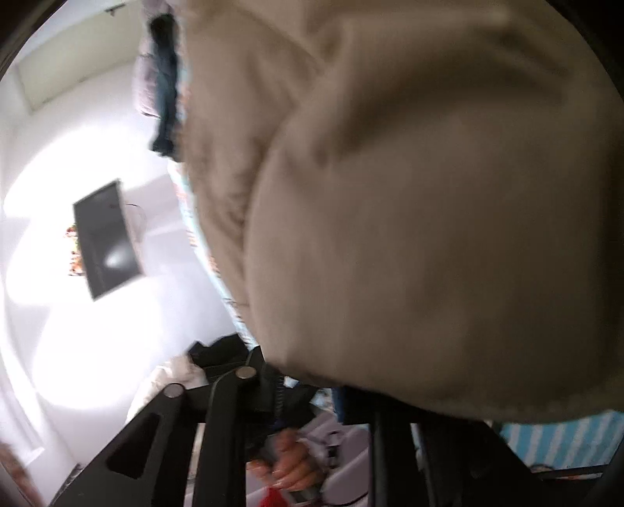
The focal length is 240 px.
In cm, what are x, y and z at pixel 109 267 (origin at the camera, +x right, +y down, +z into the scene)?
(-118.6, 1.4, 107.9)

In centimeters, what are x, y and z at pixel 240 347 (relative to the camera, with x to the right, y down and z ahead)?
(-30.9, 37.6, 103.0)

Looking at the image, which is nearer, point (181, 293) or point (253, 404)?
point (253, 404)

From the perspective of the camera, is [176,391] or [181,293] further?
[181,293]

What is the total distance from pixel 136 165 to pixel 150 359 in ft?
4.289

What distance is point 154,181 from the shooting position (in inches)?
52.64

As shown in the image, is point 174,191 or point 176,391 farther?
point 174,191

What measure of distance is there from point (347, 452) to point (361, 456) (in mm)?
24

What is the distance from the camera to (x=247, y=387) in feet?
0.234

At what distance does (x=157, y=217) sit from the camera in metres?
1.318

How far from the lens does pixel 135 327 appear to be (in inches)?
44.60

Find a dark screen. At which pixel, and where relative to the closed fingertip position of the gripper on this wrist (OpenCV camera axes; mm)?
(105,238), offset (-1252, -203, 959)

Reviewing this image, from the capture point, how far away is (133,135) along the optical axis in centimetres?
127.6

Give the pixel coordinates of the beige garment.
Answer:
(429,214)

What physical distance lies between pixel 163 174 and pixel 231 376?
1.765m

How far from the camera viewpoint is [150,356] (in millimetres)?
1140

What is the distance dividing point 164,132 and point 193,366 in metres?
0.844

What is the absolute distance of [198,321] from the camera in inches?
52.71

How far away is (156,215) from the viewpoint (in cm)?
131.5
